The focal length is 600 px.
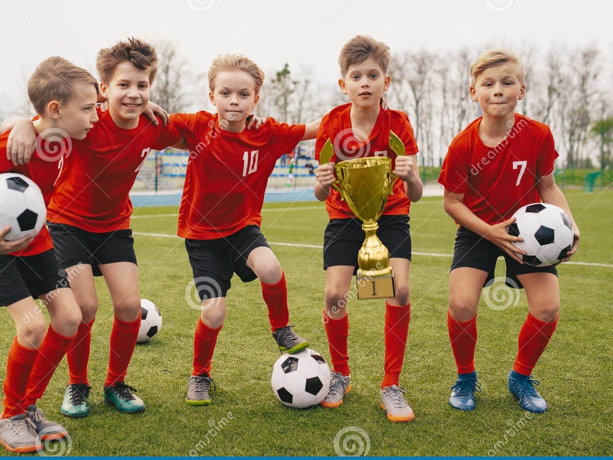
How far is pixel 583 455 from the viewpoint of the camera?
2.81 metres

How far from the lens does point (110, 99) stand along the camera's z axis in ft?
10.6

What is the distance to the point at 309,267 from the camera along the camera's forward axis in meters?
8.00

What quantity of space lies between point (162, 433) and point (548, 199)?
2520mm

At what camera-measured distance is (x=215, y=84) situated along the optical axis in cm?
347

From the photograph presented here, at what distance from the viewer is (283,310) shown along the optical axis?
3592 mm

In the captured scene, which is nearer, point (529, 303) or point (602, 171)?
point (529, 303)

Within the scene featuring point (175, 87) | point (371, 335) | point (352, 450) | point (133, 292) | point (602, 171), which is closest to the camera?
point (352, 450)

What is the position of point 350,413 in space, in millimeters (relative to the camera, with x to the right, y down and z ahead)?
(238, 1005, 3279)

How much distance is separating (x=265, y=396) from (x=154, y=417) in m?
0.66

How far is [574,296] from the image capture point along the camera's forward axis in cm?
644

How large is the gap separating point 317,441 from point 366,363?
130cm

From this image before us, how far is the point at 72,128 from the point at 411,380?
2.51 metres

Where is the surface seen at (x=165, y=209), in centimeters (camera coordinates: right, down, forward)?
(-433, -64, 1811)

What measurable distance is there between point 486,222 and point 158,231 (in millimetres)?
9049

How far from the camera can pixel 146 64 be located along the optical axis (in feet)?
10.6

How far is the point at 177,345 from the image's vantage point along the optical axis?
448 cm

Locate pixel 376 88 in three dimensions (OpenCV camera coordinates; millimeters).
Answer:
(388, -784, 3333)

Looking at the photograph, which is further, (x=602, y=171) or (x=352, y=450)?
(x=602, y=171)

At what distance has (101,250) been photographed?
10.9ft

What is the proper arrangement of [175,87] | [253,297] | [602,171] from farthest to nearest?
[602,171], [175,87], [253,297]

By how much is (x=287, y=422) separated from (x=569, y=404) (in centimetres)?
162
